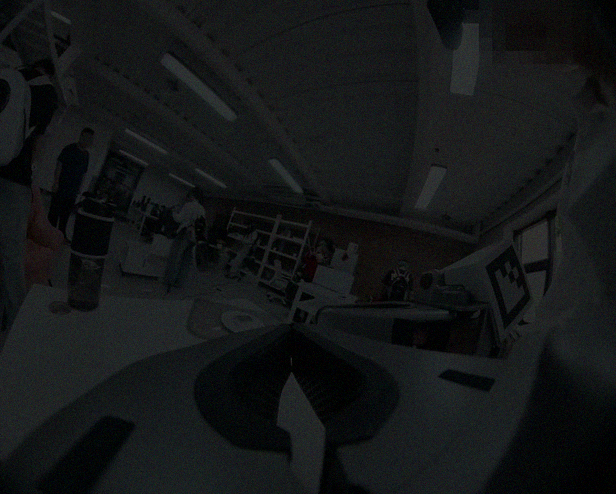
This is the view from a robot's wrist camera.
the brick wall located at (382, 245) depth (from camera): 3.9 m
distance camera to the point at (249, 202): 5.6 m
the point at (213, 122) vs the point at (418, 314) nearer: The point at (418, 314)
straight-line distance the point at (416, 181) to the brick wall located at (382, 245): 1.7 m
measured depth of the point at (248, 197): 5.6 m
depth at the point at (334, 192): 4.0 m
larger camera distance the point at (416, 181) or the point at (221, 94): The point at (416, 181)
